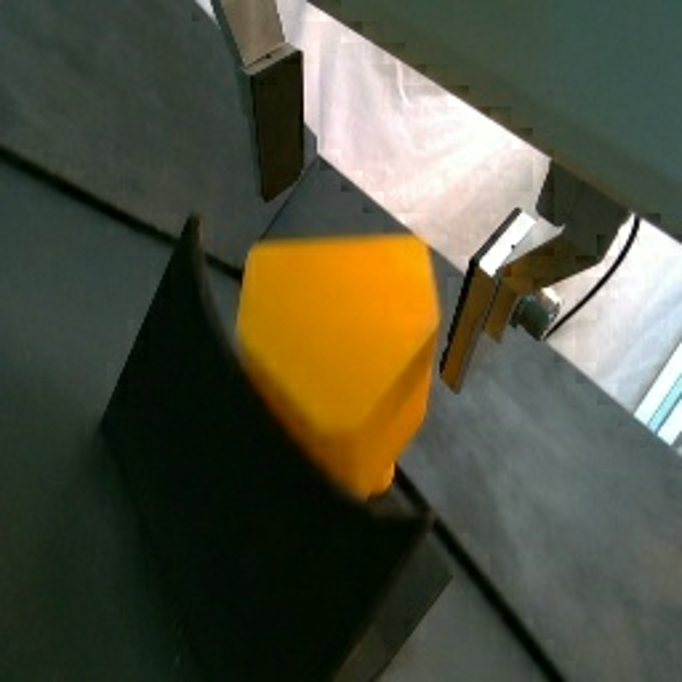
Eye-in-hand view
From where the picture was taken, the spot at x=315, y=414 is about 11 cm away.
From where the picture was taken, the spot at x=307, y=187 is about 55 cm away.
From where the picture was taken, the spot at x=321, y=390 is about 12 cm away.
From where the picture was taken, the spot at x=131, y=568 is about 13 cm away.
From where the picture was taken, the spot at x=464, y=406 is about 37 cm away.
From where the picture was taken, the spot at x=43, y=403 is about 16 cm away.
